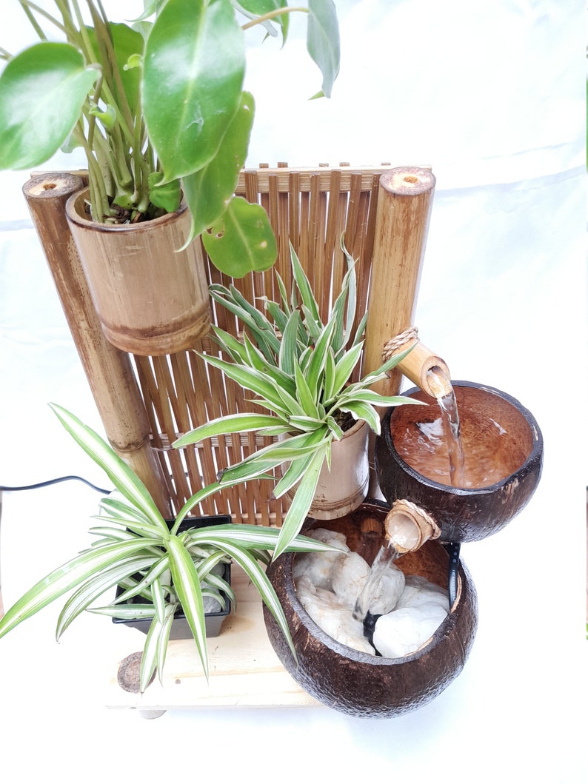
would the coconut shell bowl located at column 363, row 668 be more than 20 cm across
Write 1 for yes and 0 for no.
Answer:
0
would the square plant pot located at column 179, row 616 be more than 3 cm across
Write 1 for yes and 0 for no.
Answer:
1
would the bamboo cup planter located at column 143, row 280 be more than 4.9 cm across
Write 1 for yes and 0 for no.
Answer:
1
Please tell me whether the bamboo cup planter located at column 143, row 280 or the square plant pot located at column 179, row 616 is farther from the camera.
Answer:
the square plant pot
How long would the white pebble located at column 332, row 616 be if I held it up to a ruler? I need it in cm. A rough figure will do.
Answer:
6 cm
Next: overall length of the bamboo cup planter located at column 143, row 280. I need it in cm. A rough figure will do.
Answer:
10 cm
